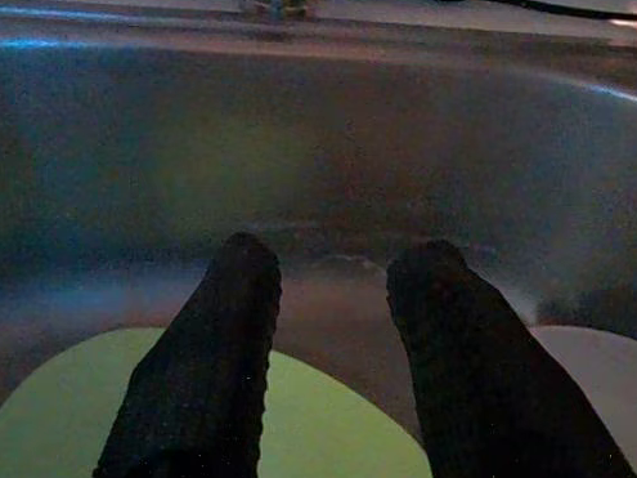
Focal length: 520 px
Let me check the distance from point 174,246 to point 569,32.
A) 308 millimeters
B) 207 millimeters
A
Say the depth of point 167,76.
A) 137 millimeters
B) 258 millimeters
B
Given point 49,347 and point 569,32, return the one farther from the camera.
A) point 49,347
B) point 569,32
B
